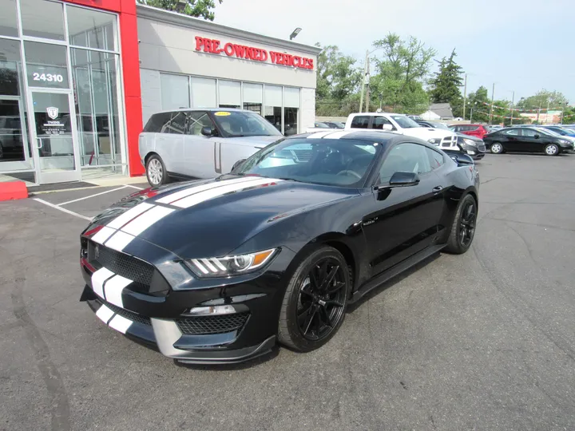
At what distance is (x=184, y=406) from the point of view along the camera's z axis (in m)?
2.35

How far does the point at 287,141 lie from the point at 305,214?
1821 mm

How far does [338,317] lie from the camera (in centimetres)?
308

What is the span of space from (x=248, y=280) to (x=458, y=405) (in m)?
1.40

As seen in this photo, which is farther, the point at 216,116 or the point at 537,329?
the point at 216,116

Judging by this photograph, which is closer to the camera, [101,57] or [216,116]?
[216,116]

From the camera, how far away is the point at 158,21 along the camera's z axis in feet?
44.8

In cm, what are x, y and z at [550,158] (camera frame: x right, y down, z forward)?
(1292, -280, 2031)

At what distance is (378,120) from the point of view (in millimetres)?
14820

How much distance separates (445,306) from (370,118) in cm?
1214

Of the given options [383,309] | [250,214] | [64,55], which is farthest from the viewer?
[64,55]

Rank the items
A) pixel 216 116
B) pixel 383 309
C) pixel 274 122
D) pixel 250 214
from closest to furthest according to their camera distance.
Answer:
pixel 250 214
pixel 383 309
pixel 216 116
pixel 274 122

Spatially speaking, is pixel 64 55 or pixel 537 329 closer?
pixel 537 329

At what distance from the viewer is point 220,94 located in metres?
15.9

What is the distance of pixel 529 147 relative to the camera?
22250 millimetres

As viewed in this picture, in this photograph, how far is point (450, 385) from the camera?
8.40 feet

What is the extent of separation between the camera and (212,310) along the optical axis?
2383 millimetres

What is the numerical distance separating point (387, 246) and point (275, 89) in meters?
15.6

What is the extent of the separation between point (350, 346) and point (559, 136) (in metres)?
24.4

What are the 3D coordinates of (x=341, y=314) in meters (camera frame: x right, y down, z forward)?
(0.40, 0.75, 3.11)

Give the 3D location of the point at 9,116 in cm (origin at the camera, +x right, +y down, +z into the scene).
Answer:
(-846, -303, 1261)

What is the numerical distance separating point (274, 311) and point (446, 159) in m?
3.41

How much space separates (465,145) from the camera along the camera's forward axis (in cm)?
1641
